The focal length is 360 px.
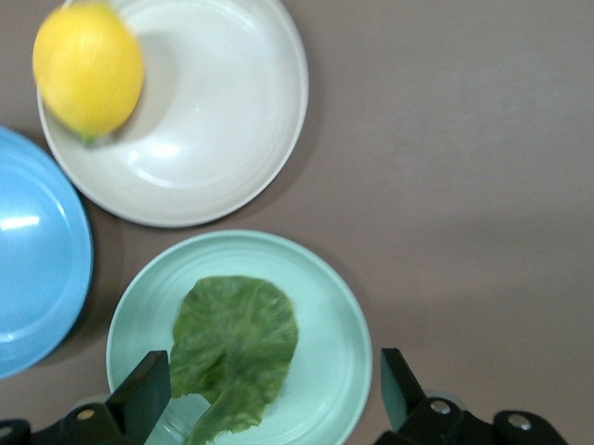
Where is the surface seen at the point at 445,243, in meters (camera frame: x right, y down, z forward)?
(0.116, 0.015, 0.283)

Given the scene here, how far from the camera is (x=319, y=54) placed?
0.925 ft

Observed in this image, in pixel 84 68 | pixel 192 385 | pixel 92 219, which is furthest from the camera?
pixel 92 219

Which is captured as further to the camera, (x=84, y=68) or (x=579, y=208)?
(x=579, y=208)

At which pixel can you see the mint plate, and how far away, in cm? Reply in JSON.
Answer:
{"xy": [339, 314], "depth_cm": 27.0}

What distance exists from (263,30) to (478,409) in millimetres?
341

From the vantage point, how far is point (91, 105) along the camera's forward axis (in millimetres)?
236

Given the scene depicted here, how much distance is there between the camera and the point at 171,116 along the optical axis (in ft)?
0.915

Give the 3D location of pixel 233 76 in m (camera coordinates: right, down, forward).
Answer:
(-0.051, -0.114, 0.275)

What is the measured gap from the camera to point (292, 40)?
0.260m

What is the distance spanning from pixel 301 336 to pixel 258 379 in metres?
0.045

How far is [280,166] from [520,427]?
206 mm

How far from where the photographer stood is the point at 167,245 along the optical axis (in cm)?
28.8

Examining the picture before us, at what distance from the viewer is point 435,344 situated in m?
0.286

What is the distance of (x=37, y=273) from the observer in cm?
28.5

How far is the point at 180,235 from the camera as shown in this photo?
28.7 cm

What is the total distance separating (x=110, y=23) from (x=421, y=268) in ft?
0.915

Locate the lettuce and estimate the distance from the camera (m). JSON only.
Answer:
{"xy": [237, 342], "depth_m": 0.268}

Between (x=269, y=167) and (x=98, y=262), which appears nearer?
(x=269, y=167)

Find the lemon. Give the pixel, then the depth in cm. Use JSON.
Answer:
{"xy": [88, 69], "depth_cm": 22.5}
